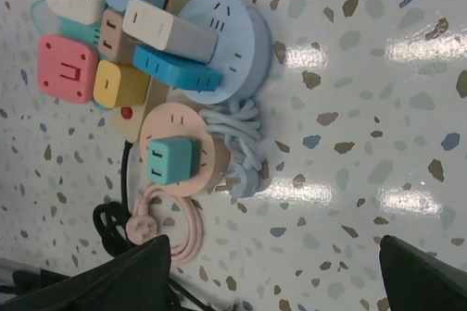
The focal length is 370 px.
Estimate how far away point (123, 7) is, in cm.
31.0
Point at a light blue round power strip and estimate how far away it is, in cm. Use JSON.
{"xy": [243, 55], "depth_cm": 31.9}
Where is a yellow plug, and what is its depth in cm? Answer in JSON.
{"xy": [120, 86], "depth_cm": 34.2}
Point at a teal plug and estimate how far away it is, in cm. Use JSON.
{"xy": [172, 156], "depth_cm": 33.2}
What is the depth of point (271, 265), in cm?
40.3
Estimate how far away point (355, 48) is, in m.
0.312
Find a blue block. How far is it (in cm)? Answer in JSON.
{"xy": [183, 73], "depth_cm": 28.8}
